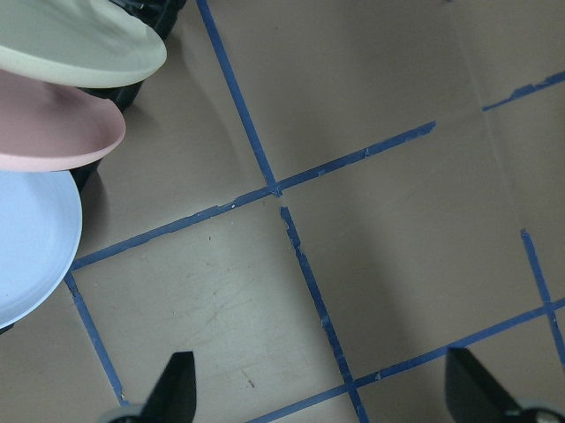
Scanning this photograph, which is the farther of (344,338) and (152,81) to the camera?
(344,338)

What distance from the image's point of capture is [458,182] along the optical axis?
0.442 meters

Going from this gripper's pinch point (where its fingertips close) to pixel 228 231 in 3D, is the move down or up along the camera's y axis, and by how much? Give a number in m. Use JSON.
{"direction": "up", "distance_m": 0.036}

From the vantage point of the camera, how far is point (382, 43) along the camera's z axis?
1.389ft

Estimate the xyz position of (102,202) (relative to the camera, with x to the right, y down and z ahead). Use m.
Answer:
(-0.192, -0.009, 0.428)

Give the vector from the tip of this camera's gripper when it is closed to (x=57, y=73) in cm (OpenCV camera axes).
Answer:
(-15.6, -14.6, 9.7)

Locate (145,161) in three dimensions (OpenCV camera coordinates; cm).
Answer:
(-14.7, -5.1, 42.5)

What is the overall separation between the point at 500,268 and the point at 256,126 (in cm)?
31.1

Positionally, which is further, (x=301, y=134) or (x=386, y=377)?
(x=386, y=377)

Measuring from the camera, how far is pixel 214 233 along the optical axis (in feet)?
1.431

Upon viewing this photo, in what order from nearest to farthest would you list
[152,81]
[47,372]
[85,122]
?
[85,122] < [152,81] < [47,372]

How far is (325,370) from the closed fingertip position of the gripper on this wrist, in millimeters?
323

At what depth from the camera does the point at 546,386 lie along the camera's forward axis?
47.2cm

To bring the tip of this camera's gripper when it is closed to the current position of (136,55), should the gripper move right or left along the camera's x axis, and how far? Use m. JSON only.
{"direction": "left", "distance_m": 0.132}

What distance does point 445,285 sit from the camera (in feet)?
1.489

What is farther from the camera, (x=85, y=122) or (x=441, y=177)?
(x=441, y=177)

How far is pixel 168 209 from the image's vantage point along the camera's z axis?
0.431m

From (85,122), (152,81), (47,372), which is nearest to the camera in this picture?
(85,122)

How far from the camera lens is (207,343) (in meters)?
0.449

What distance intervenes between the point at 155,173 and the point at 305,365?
0.875 feet

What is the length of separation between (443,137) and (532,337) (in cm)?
25.2

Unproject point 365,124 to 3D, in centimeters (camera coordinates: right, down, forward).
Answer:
(8.3, -9.1, 43.1)

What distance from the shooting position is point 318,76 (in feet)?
1.391

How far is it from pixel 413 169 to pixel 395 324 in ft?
0.569

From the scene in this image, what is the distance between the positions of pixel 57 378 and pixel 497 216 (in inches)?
20.23

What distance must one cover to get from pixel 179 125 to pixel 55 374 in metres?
0.304

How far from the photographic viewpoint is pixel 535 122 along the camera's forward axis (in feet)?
1.440
